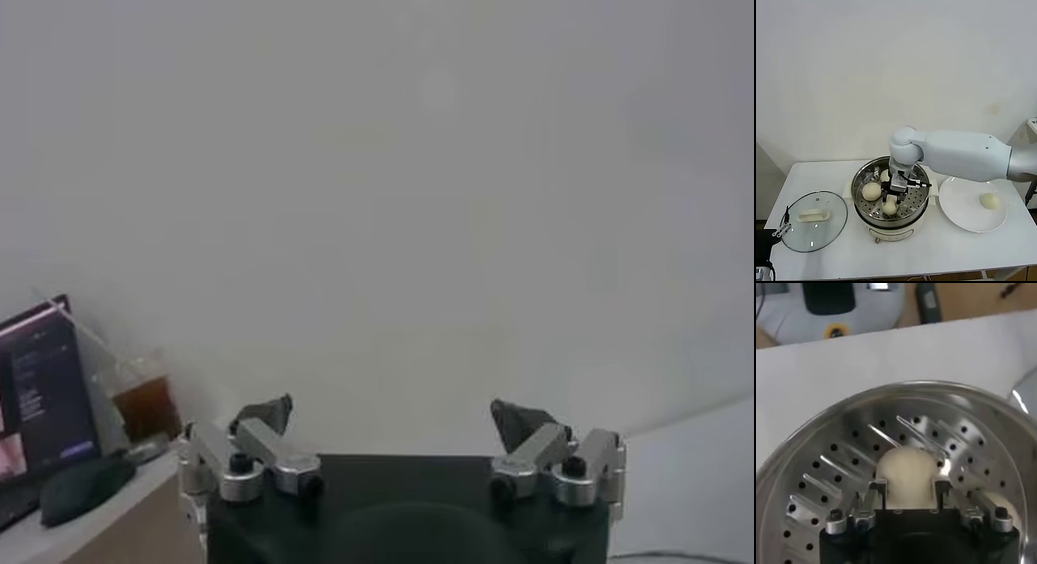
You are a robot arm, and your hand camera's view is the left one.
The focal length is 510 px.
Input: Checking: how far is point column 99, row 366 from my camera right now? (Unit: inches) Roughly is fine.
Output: 29 in
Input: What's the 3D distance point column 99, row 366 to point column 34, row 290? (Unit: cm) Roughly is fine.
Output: 15 cm
